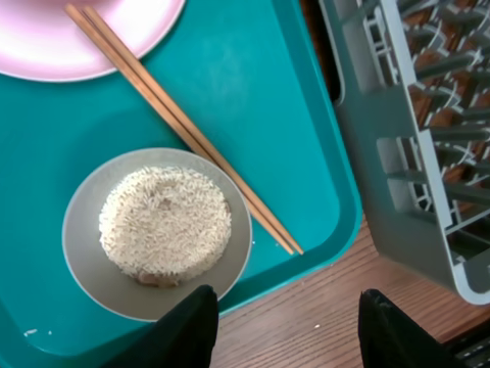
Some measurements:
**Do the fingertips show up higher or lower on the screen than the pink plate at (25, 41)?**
lower

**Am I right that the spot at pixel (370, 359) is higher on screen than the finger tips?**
no

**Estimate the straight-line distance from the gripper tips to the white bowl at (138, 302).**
183 mm

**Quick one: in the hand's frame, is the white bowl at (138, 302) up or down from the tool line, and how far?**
down by 106 mm

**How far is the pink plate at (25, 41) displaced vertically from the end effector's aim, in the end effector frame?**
up by 62 mm

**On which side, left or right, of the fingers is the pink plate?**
left

